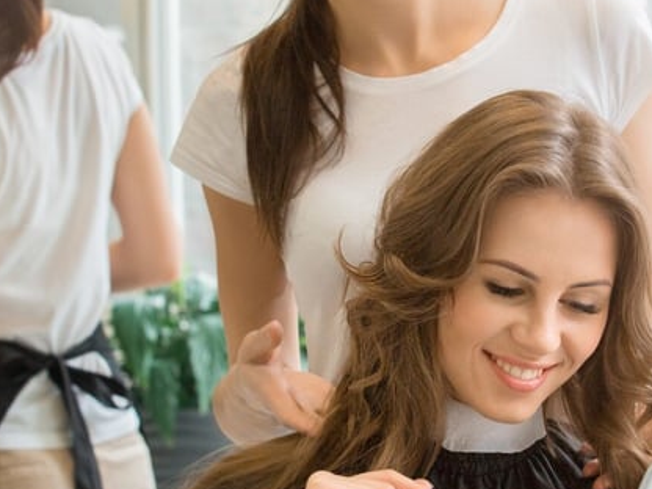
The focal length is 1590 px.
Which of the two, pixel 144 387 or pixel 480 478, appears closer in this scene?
pixel 480 478

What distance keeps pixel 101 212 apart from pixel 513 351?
34.0 inches

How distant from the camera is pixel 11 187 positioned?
2153 mm

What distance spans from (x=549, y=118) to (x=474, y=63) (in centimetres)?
25

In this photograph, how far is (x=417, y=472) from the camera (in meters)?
1.56

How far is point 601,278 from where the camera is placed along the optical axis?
4.86ft

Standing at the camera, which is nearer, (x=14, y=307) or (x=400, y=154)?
(x=400, y=154)

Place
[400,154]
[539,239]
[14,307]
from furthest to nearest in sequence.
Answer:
[14,307] > [400,154] > [539,239]

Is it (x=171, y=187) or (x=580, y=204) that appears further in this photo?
(x=171, y=187)

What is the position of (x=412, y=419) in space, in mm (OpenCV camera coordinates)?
(84, 169, 1539)

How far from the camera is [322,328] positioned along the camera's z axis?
1773 millimetres

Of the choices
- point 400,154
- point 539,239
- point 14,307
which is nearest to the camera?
point 539,239

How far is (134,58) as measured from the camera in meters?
2.20

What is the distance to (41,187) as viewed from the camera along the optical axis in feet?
7.10

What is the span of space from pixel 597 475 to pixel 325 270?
1.20 feet

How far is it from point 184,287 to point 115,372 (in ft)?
0.50

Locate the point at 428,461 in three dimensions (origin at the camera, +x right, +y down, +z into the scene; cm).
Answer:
(10, 21, 155)

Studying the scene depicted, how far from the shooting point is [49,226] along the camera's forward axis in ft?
7.10

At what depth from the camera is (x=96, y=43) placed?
218cm

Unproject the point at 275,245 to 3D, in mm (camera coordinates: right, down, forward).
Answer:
(-57, 1, 1800)

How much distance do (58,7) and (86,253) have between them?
33 centimetres

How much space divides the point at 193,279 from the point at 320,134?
0.50 metres

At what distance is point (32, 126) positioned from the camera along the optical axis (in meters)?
2.17
